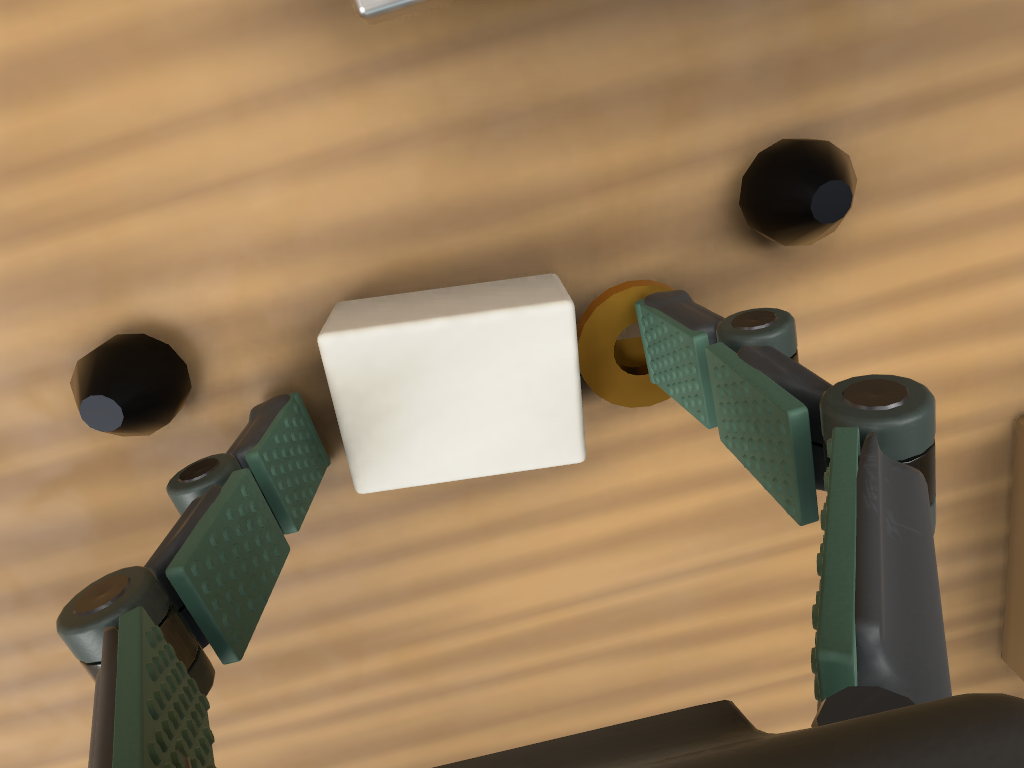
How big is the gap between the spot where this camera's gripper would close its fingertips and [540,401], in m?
0.018

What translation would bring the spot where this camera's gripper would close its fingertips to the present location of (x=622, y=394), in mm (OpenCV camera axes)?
(38, -2, 14)

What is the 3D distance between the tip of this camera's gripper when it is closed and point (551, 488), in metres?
0.046

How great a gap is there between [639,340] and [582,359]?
19 mm

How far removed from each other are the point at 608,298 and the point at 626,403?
1.25 inches

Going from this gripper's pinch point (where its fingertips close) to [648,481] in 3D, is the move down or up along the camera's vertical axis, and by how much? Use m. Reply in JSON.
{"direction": "down", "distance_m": 0.026}

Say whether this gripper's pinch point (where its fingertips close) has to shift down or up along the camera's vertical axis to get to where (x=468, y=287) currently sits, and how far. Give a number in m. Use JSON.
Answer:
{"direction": "up", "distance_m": 0.030}

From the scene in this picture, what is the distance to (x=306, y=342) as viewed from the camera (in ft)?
0.580

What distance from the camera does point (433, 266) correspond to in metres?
0.171

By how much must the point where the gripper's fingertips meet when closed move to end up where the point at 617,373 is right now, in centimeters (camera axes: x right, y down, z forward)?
(3.6, -0.8, 1.1)

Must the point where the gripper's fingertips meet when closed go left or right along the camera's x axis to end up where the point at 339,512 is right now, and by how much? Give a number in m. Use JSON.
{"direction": "left", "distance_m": 0.046}

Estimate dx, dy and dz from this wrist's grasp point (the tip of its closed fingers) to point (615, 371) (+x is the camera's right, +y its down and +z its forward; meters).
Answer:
(0.036, -0.008, 0.011)

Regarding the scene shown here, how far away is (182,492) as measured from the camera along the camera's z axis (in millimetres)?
141

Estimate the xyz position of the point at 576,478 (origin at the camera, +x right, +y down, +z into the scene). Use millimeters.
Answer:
(20, 29, 201)

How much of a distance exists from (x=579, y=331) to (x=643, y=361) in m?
0.023

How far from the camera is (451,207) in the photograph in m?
0.165

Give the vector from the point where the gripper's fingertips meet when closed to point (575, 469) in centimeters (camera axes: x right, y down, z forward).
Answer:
(2.6, 2.2, 3.0)

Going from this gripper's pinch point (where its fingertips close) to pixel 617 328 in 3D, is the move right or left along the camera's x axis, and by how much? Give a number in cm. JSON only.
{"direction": "right", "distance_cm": 3.5}

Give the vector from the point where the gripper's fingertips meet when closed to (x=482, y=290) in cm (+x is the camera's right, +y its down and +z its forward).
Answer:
(-0.1, -2.8, -0.5)

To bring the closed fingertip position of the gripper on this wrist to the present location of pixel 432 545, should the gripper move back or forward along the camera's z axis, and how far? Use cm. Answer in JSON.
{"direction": "forward", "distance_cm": 3.7}
